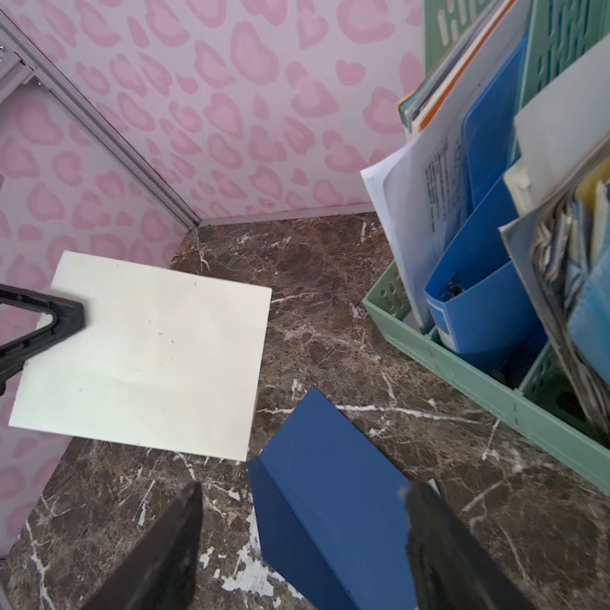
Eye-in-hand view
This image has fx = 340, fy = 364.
The width across the paper at (152,379) works out to 11.2cm.
